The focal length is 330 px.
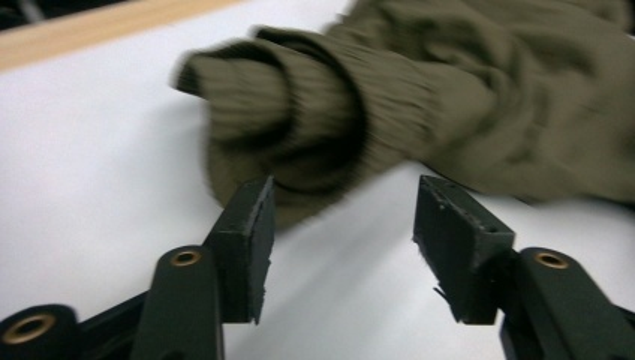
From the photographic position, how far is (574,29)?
0.222m

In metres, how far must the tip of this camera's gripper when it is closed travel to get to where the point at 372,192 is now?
0.088

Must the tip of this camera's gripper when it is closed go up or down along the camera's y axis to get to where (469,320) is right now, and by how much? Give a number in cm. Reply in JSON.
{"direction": "down", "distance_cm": 2.5}

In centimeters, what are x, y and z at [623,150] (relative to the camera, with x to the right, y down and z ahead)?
(19.9, -1.9, 21.0)

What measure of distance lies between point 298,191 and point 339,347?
2.96 inches

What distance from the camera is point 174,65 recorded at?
24.9cm

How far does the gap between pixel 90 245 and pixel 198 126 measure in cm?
9.3

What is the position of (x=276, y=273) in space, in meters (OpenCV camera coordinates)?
(-0.021, 0.047, 0.162)

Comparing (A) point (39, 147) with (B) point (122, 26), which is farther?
(B) point (122, 26)

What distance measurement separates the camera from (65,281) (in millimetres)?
149

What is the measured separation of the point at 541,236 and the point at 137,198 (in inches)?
9.24

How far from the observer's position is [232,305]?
0.074 meters

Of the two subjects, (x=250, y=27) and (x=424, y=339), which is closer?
(x=424, y=339)

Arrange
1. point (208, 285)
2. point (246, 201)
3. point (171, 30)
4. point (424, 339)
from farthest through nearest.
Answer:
point (171, 30) → point (424, 339) → point (246, 201) → point (208, 285)

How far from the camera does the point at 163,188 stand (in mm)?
184

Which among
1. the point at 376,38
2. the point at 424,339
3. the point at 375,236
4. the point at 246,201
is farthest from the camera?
the point at 376,38

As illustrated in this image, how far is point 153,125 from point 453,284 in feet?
0.661

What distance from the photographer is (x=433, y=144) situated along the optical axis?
177 millimetres

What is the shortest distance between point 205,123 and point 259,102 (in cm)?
9.3

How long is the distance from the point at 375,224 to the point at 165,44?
0.729 feet

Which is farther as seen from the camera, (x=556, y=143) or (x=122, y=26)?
(x=122, y=26)

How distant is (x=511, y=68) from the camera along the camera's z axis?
21.0 centimetres

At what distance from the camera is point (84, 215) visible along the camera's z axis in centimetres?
16.9

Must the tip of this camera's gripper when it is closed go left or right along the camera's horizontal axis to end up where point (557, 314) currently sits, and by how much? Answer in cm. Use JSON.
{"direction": "right", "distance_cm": 3.0}

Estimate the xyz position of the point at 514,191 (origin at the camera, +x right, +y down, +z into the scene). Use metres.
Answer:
(0.120, 0.007, 0.197)

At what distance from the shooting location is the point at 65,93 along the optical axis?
21.9 centimetres

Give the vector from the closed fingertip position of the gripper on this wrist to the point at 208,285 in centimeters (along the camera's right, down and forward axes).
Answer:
(-3.0, 1.2, -5.3)
